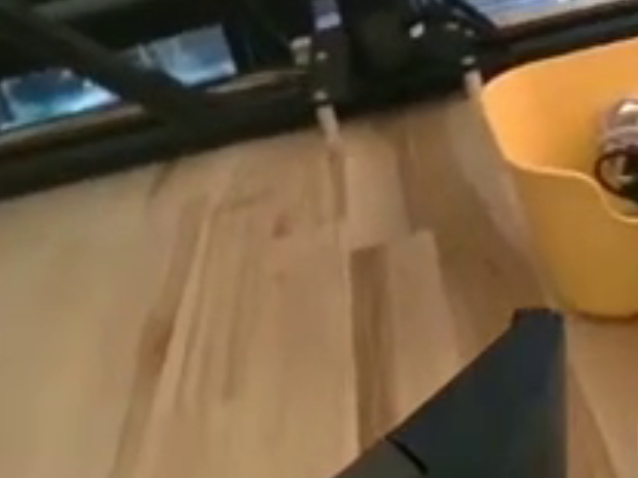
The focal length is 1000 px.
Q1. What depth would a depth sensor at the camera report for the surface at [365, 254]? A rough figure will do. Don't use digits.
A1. fifty-five centimetres

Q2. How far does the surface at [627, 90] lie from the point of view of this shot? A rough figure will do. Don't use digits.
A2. forty-nine centimetres

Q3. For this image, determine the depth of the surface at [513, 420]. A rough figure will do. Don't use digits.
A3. eight centimetres

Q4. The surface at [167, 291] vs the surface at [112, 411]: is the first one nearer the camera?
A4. no

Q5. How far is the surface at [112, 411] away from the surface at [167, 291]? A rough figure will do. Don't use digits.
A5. eleven centimetres

